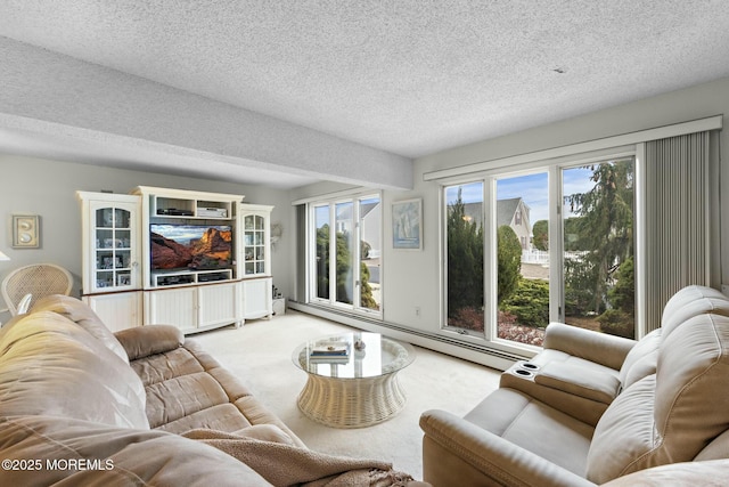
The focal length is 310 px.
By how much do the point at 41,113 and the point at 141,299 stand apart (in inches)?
120

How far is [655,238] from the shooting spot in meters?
2.24

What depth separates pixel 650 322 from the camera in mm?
2260

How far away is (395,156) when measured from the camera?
3736 mm

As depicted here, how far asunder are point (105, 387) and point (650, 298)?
127 inches

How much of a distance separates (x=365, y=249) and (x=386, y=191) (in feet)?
3.45

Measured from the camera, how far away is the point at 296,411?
239cm

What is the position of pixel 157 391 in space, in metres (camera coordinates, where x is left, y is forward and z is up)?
(1.20, 1.78, -0.86)

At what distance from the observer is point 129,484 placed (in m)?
0.48

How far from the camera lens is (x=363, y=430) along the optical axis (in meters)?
2.14

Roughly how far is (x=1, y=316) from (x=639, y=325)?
6585 millimetres

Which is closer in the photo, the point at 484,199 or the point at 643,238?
the point at 643,238

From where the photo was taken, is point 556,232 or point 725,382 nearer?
point 725,382

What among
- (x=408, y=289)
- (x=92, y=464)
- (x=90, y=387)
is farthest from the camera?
(x=408, y=289)

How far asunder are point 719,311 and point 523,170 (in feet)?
6.51

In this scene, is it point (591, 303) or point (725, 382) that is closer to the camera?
point (725, 382)

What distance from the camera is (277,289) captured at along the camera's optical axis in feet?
19.7

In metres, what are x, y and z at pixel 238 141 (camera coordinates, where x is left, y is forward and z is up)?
(0.99, 2.41, 0.79)

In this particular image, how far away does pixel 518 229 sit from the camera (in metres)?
3.16

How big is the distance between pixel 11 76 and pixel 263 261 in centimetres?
393

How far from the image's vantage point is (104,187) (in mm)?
4223

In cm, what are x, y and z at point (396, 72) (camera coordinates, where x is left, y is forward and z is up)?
(-20, 191, 106)

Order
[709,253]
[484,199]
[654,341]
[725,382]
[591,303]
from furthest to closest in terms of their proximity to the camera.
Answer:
[484,199] → [591,303] → [709,253] → [654,341] → [725,382]
